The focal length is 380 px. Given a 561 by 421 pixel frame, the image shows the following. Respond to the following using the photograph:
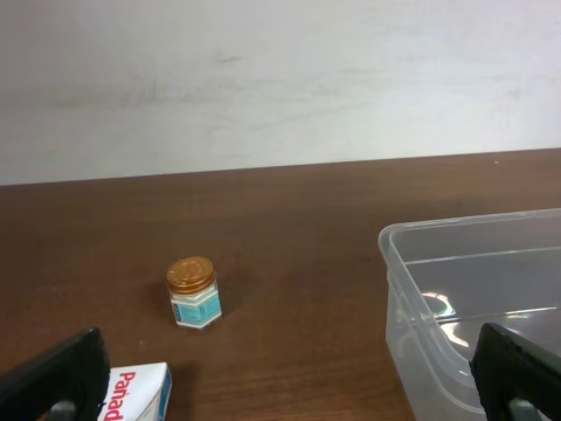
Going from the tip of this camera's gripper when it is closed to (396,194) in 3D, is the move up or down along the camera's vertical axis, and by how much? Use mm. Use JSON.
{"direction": "up", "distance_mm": 56}

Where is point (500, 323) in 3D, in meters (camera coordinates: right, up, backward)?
(0.185, -0.095, -0.310)

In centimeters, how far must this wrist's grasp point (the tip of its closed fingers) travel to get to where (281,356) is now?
21.8

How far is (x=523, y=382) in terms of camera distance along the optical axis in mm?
74

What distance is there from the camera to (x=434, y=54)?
558mm

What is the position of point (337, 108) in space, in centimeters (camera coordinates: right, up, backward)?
(8.9, 15.9, -58.9)

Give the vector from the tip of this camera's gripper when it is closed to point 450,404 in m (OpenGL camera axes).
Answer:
(0.084, -0.064, -0.092)

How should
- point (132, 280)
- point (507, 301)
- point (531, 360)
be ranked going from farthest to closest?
1. point (132, 280)
2. point (507, 301)
3. point (531, 360)

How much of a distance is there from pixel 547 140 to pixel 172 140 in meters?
0.633

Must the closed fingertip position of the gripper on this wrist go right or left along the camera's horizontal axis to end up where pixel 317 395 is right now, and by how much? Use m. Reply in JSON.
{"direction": "right", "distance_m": 0.024}

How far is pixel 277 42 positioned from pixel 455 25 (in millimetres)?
261

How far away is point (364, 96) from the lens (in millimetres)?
583

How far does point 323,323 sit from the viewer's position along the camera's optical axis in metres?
0.326

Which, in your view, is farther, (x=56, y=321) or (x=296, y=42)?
(x=296, y=42)

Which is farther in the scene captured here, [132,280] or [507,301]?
[132,280]

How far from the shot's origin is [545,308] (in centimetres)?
31.7

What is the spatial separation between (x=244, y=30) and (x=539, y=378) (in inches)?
21.71

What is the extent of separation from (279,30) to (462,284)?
0.419 m

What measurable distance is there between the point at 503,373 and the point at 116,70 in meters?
0.595

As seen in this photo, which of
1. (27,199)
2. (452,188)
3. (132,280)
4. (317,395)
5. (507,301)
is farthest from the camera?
(27,199)

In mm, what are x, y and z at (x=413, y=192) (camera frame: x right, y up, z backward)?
(186, 25, -524)

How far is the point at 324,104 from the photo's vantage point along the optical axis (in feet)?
1.923

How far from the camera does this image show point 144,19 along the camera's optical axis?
1.706 ft

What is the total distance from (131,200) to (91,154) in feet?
0.416

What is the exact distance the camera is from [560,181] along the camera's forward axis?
1.739 ft

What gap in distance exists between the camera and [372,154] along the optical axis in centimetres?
63.0

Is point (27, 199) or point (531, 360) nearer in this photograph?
point (531, 360)
